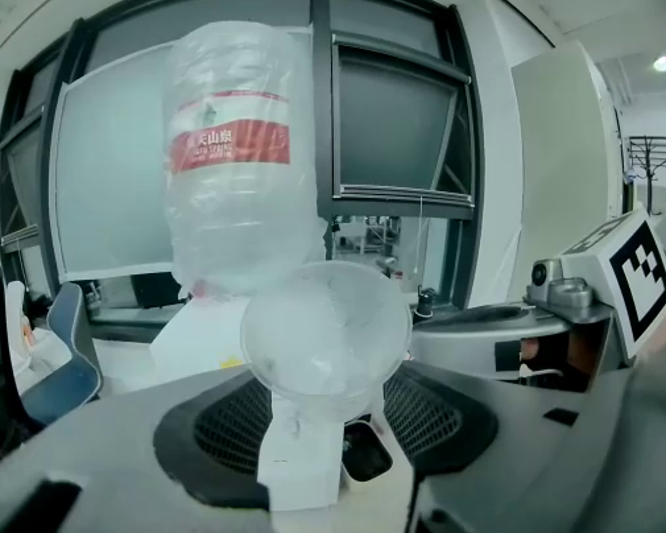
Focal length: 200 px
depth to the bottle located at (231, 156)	20.9cm.
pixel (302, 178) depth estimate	28.6cm.
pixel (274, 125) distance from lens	22.4cm.
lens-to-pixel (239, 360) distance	23.9cm.
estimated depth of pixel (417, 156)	107.6cm.
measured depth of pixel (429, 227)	145.3cm.
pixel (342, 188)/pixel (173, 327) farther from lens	Pixel (342, 188).
